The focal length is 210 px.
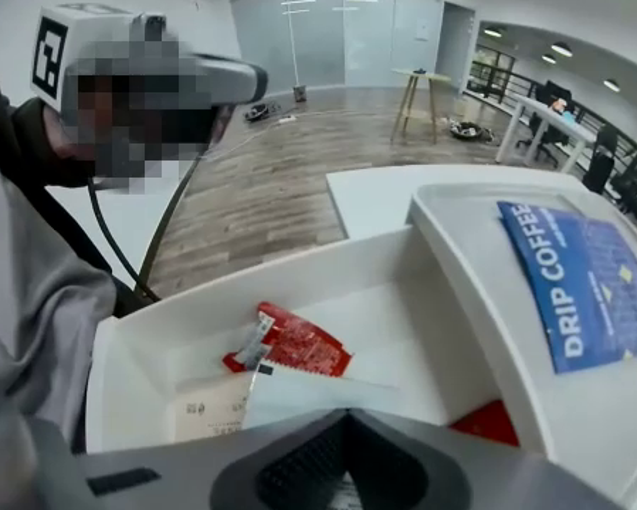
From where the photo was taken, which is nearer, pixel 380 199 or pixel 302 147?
pixel 380 199

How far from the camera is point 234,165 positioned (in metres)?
2.161

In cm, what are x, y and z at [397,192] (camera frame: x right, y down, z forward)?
(9.7, -8.1, 25.9)

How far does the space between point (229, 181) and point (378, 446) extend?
221.8cm

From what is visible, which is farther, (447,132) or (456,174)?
(447,132)

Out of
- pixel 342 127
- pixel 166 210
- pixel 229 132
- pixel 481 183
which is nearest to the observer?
pixel 481 183

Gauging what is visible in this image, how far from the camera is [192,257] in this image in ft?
4.546

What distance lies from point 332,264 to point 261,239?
1.315 meters

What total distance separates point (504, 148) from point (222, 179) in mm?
2815

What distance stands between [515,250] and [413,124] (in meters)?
3.167

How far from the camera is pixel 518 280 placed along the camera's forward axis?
0.236 feet

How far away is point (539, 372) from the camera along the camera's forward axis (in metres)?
0.045

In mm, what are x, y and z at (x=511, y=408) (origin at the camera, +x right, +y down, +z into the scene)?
(65, 49, 42)

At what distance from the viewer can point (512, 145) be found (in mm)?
2127

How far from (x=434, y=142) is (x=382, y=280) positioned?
266.8 centimetres

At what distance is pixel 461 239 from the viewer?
0.090 metres

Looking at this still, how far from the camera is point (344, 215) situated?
238 mm

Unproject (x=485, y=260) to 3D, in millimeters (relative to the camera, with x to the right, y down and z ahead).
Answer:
(76, -1, 81)

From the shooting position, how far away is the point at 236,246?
137.6cm

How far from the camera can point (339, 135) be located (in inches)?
92.54

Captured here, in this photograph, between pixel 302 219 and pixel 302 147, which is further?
pixel 302 147

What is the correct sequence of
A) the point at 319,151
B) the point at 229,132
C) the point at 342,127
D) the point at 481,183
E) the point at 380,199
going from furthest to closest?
the point at 229,132 → the point at 342,127 → the point at 319,151 → the point at 380,199 → the point at 481,183

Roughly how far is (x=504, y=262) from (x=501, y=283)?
1.5 cm
